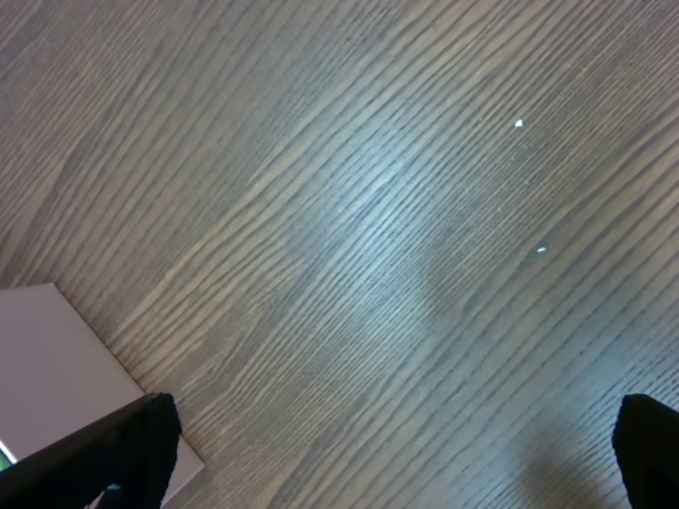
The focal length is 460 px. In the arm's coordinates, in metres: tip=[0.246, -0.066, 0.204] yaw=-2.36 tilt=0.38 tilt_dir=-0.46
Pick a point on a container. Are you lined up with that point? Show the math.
Container: at (26, 368)
Where the gripper would land: (432, 283)
Error right in the picture ≈ -0.252 m
Error up in the picture ≈ -0.052 m
Picture right, in the arm's axes = (cos(yaw), sin(yaw)) = (cos(-2.36), sin(-2.36)) = (-0.710, -0.704)
Picture up, in the arm's axes = (-sin(yaw), cos(yaw)) = (0.704, -0.710)
Move = error right × picture right + error up × picture up = -0.252 × (-0.710, -0.704) + (-0.052) × (0.704, -0.710) = (0.142, 0.214) m
Goal = tip + move = (0.246, -0.066) + (0.142, 0.214) = (0.388, 0.148) m
Distance to move = √(0.142² + 0.214²) = 0.257 m
Lined up (within 0.02 m)? 0.257 ≥ 0.02, so no
